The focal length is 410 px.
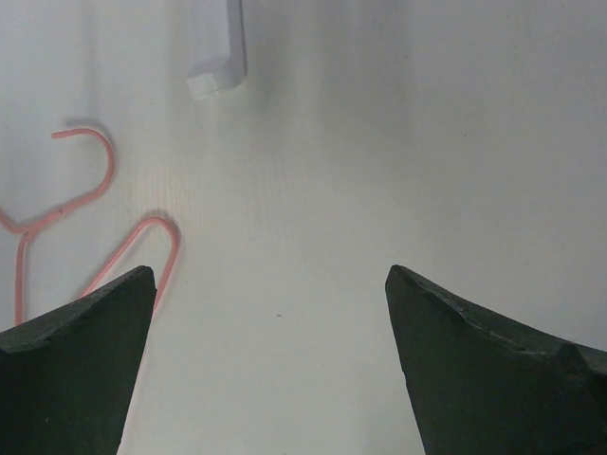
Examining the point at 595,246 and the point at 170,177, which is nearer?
the point at 595,246

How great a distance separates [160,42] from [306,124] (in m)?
0.131

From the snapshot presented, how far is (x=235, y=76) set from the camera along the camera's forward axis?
25.2 cm

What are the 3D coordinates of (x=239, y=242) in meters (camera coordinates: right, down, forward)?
(-0.040, 0.009, 0.251)

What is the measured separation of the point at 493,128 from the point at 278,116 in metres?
0.121

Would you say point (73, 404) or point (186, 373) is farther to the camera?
point (186, 373)

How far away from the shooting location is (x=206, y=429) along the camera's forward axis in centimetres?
24.4

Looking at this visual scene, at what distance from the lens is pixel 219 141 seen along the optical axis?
262 millimetres

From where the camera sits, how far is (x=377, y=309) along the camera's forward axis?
225mm

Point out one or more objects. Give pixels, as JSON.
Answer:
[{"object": "pink hangers", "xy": [16, 227]}]

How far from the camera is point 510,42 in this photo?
8.70 inches

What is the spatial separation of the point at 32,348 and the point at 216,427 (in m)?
0.197

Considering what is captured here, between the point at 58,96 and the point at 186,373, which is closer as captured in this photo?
the point at 186,373

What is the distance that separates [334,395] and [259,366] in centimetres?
4.6

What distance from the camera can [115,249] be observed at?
0.276 meters

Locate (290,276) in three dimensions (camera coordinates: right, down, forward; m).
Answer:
(-0.008, 0.029, 0.240)

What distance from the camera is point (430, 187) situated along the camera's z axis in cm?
22.4

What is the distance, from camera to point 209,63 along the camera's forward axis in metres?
0.250
